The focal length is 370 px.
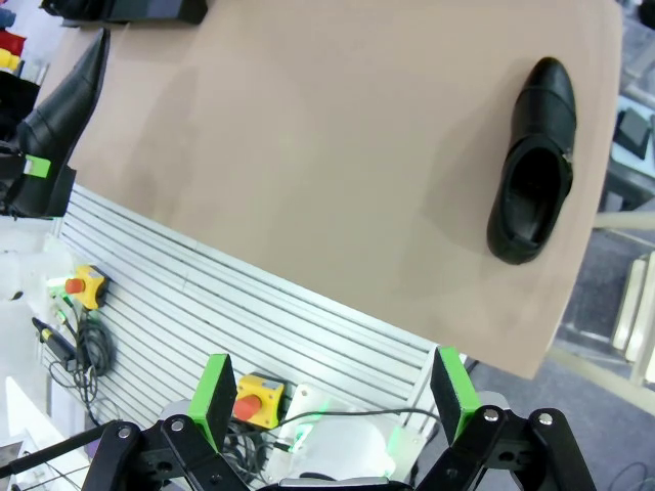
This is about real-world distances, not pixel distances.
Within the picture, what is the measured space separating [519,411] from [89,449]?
4.682ft

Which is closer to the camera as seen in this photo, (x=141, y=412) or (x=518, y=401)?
(x=141, y=412)

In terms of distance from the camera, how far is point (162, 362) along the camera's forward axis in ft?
2.389

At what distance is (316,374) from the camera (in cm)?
62.7

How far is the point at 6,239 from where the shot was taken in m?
0.838

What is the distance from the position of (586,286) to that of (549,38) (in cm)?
109.3

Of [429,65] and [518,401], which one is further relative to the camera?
[518,401]

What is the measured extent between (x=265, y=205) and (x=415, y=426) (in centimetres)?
43.4

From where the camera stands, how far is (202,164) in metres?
0.540

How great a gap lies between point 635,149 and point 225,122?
0.961 metres

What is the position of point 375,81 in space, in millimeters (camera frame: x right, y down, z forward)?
(65, -233, 465)

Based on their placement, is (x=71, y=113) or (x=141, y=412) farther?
(x=141, y=412)

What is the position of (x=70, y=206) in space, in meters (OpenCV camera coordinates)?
(-0.690, -0.127, 0.827)

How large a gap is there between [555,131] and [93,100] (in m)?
0.564

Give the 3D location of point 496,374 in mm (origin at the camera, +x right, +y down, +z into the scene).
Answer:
(626, 448, 1230)

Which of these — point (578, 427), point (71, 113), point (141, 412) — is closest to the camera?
point (71, 113)

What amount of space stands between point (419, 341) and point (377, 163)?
0.965 feet

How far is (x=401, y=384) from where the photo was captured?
585mm

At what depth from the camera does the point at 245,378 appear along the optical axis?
0.620m

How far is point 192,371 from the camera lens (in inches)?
27.70

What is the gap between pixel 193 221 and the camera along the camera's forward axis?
0.543 meters

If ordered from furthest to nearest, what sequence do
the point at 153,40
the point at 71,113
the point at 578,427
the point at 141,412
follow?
the point at 578,427 → the point at 141,412 → the point at 153,40 → the point at 71,113

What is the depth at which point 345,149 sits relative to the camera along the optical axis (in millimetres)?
477
